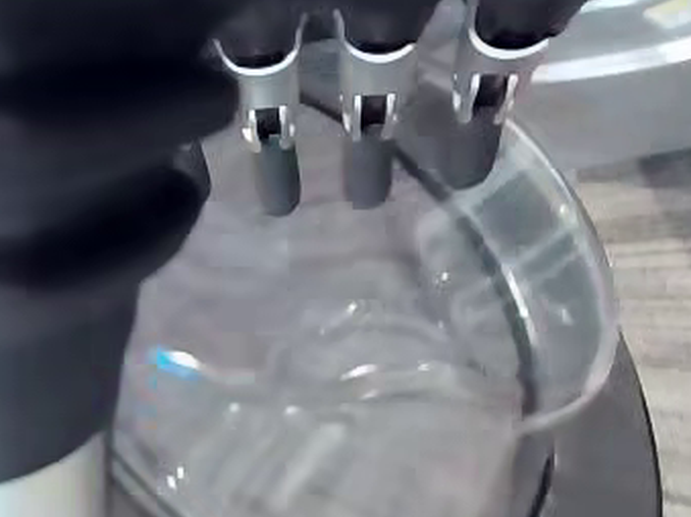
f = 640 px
Input: Identify whichever of the spot at (473,80) and the spot at (667,11) lies farther from the camera. Tell me briefly.
Output: Probably the spot at (667,11).
Input: what depth is the spot at (64,200) at
Tell me briefly.
Output: It's about 2.3 inches away.
Input: Which is the more distant of the spot at (667,129) and the spot at (9,503)? Tell me briefly.
Output: the spot at (667,129)
Input: What's nearer the camera in this picture, the spot at (82,385) or the spot at (610,68)? Tell me briefly.
Output: The nearer one is the spot at (82,385).
Input: need distance the spot at (82,385) to the spot at (667,129)
Tell me briefly.
Output: ~23.2 inches
Input: Please compute the straight-line distance between the spot at (9,503) and the spot at (667,11). Tell me briefly.
Output: The distance is about 17.9 inches.
